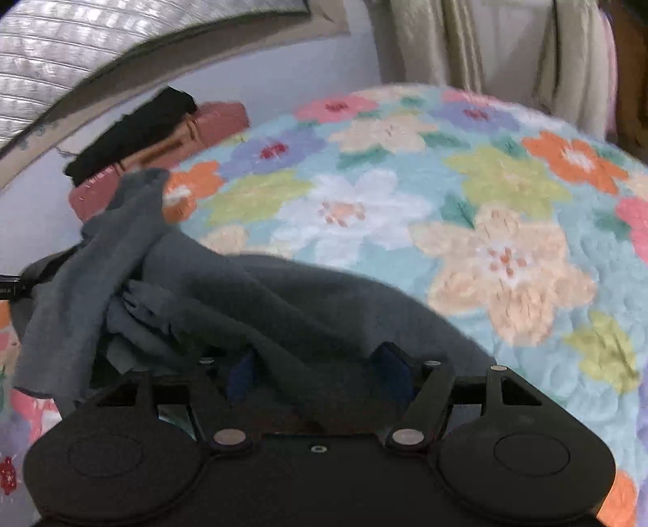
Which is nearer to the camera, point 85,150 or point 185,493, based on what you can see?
point 185,493

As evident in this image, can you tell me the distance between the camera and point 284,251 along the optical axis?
0.248m

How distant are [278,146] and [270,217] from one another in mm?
193

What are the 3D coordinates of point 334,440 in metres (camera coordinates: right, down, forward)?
(0.003, 0.033, 0.057)

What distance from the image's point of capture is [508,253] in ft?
0.658

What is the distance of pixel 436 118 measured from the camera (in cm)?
39.4

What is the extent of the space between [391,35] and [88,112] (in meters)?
1.098

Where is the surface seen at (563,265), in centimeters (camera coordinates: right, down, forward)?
(18.9, -1.2, 17.5)

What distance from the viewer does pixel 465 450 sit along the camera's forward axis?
48 millimetres

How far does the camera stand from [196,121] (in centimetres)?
51.7

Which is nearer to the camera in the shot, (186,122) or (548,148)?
(548,148)

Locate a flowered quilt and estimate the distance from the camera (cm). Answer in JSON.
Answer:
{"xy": [466, 211], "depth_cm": 24.2}

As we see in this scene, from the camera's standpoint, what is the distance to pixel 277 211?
0.294 m

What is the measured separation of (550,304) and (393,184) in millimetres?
190

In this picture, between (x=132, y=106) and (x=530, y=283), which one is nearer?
(x=530, y=283)

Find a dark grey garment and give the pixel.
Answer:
(251, 300)

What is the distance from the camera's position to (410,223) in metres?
0.245

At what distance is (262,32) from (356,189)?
31.06 inches

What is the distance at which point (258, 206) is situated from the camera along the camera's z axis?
0.307 metres
